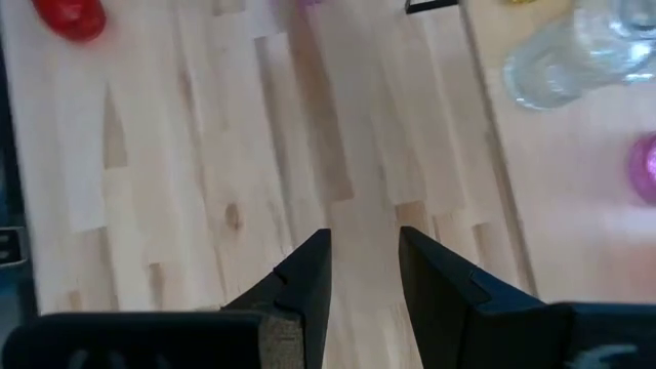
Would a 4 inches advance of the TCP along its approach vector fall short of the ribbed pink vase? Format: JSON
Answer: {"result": true}
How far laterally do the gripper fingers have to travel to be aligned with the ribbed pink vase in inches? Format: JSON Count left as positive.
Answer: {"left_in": -9.2}
